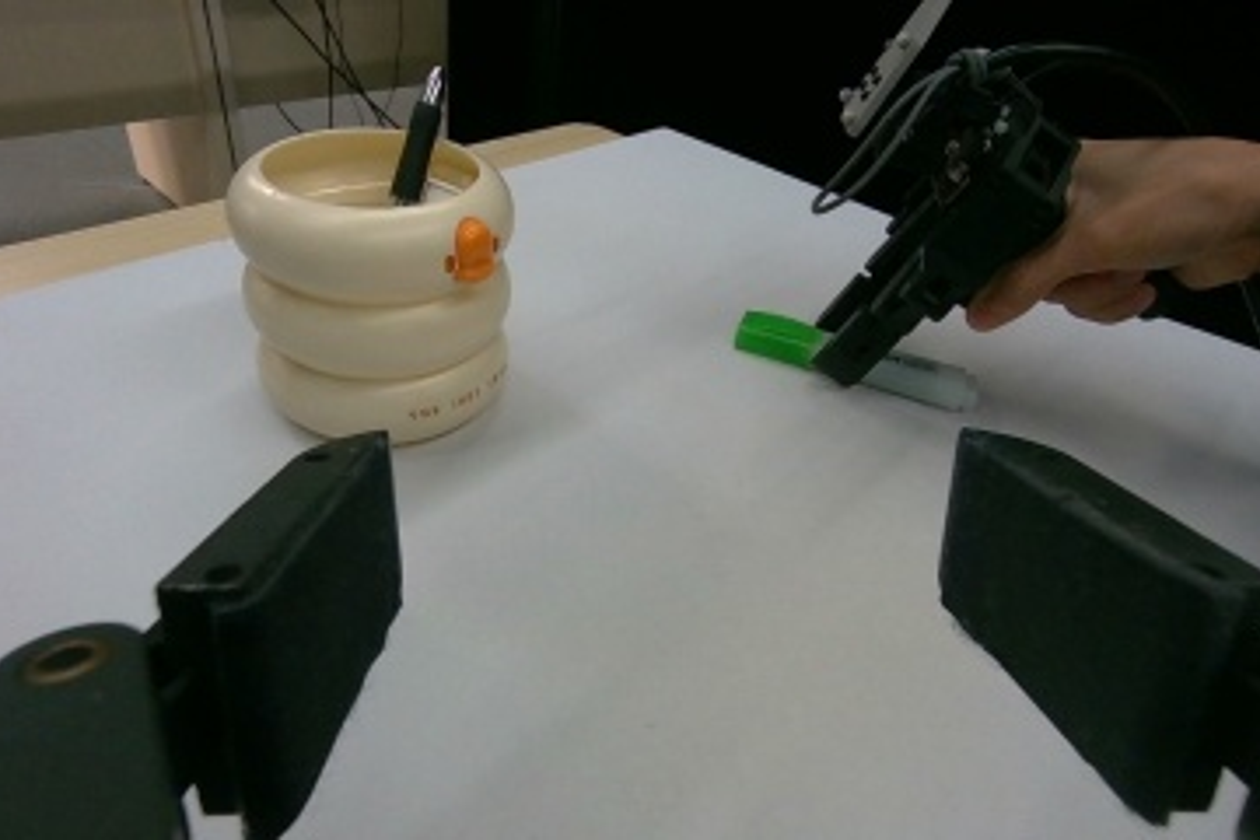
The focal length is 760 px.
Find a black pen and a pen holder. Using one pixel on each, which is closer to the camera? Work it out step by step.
Black pen: at (407, 183), depth ≈ 29.0 cm
Pen holder: at (372, 278), depth ≈ 25.4 cm
Compare the depths: 25.4 < 29.0
Closer to the camera: pen holder
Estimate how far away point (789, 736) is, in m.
0.227
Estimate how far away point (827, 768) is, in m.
0.220
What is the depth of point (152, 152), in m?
1.874
